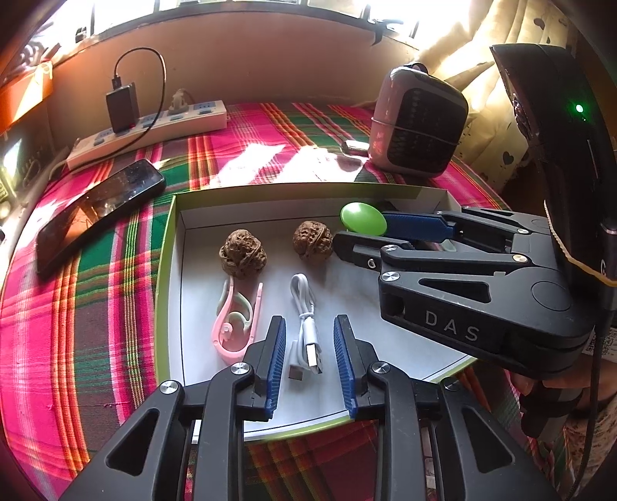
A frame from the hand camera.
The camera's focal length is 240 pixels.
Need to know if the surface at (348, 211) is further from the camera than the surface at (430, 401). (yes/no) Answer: yes
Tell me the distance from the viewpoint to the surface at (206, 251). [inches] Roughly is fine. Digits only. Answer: 6
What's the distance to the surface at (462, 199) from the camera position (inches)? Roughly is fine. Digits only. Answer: 11
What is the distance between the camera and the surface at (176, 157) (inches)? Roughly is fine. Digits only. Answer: 9
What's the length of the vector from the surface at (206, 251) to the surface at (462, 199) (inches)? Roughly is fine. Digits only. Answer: 13
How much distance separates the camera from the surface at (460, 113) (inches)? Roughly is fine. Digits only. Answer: 8
